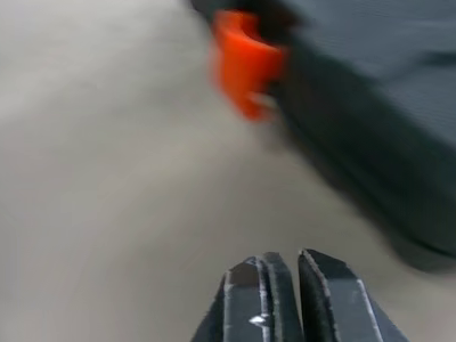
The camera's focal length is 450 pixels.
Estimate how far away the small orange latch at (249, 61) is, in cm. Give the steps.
True size ≈ 4.4 cm
Opposite edges: (249, 14), (249, 119)
Apparent size = 119 − 14 = 105 px
Distance = focal length × true size / apparent size = 450 × 4.4 / 105 = 18.9 cm
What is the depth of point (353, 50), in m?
0.160
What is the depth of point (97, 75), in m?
0.254
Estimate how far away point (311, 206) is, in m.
0.204
